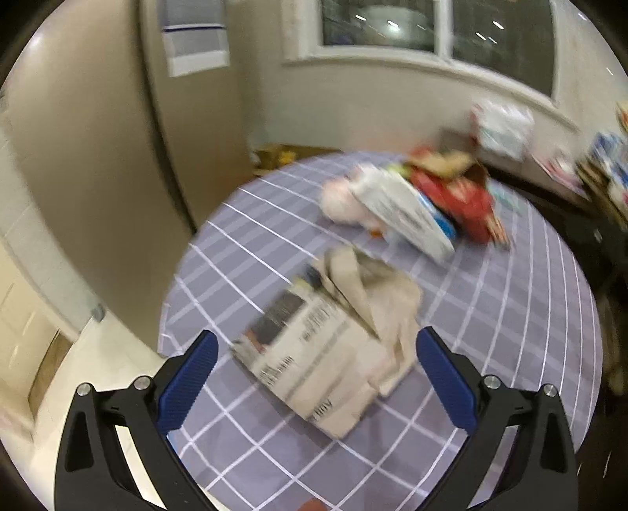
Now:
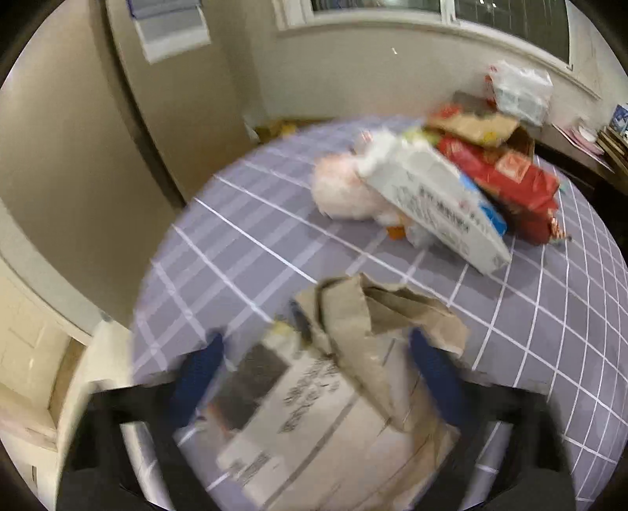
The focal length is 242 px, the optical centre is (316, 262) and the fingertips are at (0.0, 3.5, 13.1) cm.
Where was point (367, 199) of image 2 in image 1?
[358, 210]
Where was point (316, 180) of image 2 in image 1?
[323, 195]
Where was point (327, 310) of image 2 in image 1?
[332, 267]
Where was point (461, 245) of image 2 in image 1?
[418, 240]
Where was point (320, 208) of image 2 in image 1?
[325, 214]
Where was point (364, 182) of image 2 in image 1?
[356, 199]
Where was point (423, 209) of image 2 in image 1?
[394, 218]
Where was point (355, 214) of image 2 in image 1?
[349, 219]
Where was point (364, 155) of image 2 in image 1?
[357, 182]
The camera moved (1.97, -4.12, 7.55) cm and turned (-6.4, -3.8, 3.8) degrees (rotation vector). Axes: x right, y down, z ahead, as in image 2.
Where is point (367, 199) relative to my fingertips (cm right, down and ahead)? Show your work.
In image 1: (358, 210)
Lens distortion: small
With the camera's turn undone = (358, 210) rotated by (6.4, 3.8, -3.8) degrees = (372, 177)
Shift in y = 177 - 199 = -22 px
Pixels from centre = 177 - 262 = -85 px
Depth = (focal length * move down - pixels from centre * move ahead) / shift = (242 * (-4.12) - (-85) * 7.55) / (-22) = (-997.04 - (-641.75)) / (-22) = -355.29 / (-22) = 16.1 cm
Right of the camera ~ 3.6 cm
Down from the camera ~ -4.4 cm
Offset = (right, down, depth) - fingertips = (3.6, -4.4, 16.1) - (0.0, 3.5, 13.1) = (3.6, -7.9, 3.0) cm
Is that point where the fingertips would close? no
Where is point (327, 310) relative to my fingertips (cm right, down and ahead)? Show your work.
In image 1: (332, 267)
Lens distortion: small
With the camera's turn undone = (332, 267) rotated by (6.4, 3.8, -3.8) degrees = (348, 238)
Shift in y = 238 - 310 = -72 px
Pixels from centre = 238 - 262 = -24 px
Depth = (focal length * move down - pixels from centre * move ahead) / shift = (242 * (-4.12) - (-24) * 7.55) / (-72) = (-997.04 - (-181.2)) / (-72) = -815.84 / (-72) = 11.3 cm
Right of the camera = (x - centre x) * depth / focal length = (327 - 316) * 11.3 / 242 = 0.5 cm
Down from the camera = (y - centre y) * depth / focal length = (310 - 262) * 11.3 / 242 = 2.2 cm
Offset = (right, down, depth) - fingertips = (0.5, 2.2, 11.3) - (0.0, 3.5, 13.1) = (0.5, -1.3, -1.8) cm
Is that point where the fingertips would close? maybe
